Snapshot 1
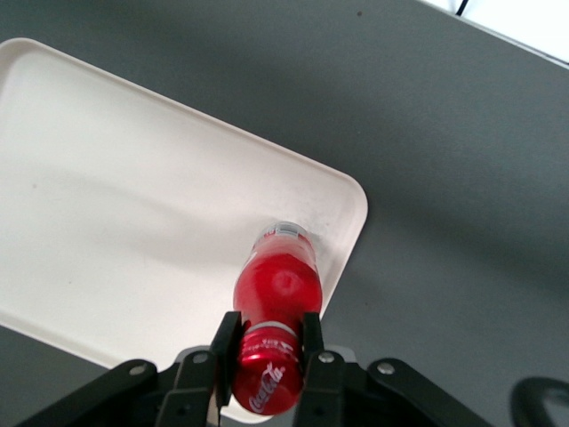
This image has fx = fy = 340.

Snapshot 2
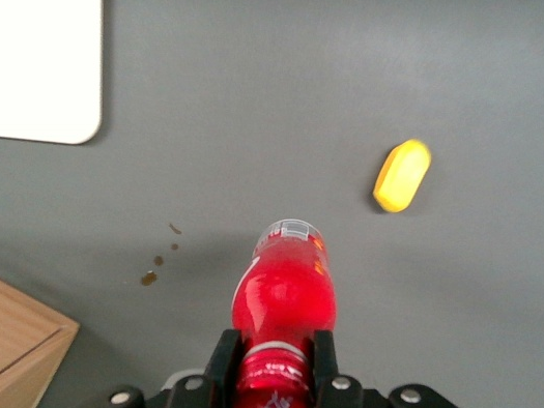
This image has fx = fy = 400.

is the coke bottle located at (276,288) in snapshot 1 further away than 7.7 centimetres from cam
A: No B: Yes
B
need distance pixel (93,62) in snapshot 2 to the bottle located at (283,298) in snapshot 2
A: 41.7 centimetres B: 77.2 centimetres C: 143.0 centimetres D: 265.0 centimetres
A
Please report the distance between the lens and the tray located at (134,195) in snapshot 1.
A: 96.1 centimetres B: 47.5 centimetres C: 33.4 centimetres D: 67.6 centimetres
C
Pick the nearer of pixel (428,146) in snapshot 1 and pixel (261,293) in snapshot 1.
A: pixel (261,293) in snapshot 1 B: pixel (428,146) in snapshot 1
A
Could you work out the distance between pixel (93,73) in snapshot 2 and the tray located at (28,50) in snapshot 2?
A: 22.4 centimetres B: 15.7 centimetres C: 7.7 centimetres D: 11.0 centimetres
C
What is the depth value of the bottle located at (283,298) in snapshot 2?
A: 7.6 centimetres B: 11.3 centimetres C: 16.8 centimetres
C
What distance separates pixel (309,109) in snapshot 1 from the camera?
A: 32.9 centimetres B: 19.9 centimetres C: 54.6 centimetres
A
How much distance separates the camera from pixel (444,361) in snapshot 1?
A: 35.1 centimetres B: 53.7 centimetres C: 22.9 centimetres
A
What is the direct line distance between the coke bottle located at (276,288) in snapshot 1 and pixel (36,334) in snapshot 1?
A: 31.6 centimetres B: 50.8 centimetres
A
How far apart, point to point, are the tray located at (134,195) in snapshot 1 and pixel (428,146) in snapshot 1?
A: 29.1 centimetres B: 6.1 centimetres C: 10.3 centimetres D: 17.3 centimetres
A
